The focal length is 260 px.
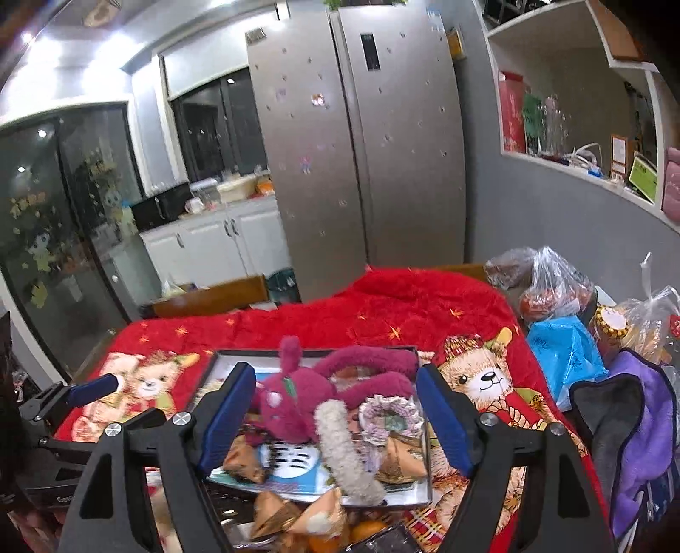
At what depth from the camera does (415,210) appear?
1130 mm

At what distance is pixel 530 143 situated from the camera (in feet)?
1.897

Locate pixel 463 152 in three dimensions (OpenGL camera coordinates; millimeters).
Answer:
(583, 638, -953)

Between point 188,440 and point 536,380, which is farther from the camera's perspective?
point 536,380

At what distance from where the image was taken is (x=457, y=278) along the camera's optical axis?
19.35 inches

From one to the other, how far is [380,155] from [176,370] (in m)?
1.070

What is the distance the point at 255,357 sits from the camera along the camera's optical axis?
38.9 centimetres

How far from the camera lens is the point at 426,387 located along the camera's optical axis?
105mm

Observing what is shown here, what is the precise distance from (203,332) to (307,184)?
84.8 cm

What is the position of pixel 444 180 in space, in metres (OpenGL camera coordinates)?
(0.500, 0.516, -1.036)

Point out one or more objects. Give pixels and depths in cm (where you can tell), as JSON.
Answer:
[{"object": "lilac scrunchie", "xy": [391, 415], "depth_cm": 28.8}, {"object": "fluffy off-white band", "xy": [344, 451]}, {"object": "blue bag", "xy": [565, 353]}]

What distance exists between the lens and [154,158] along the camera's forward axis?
5.448 feet

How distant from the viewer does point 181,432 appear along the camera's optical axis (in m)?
0.065

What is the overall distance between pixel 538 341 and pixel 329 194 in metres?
1.029

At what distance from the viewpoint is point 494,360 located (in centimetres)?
30.6

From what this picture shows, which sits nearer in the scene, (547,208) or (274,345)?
(274,345)

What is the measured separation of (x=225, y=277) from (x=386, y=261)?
1232mm

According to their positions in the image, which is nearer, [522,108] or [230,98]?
[522,108]
